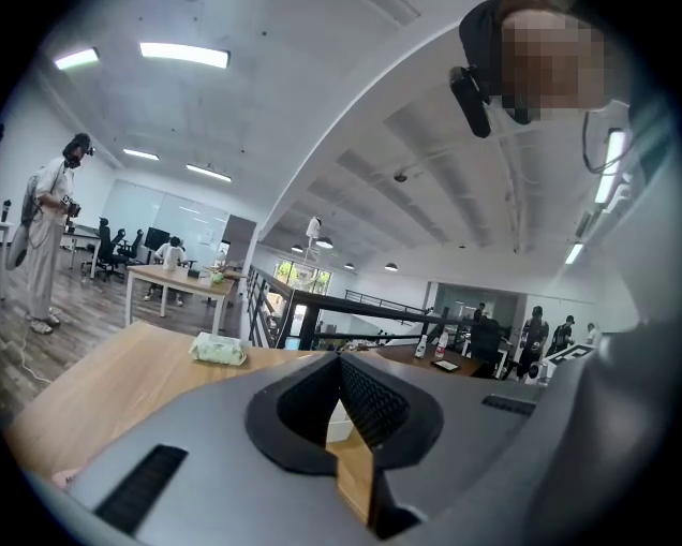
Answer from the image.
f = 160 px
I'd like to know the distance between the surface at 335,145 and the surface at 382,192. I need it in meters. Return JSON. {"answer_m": 2.76}
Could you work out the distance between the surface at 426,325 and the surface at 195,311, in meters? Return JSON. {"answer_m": 3.50}
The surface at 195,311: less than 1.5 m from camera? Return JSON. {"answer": false}
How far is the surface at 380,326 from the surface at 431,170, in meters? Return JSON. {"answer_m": 4.76}
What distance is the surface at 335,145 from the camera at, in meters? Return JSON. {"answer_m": 1.10}
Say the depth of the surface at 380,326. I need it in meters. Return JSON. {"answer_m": 5.37}
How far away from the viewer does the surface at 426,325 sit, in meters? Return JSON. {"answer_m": 1.61}
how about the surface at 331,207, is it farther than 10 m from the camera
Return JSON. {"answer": false}
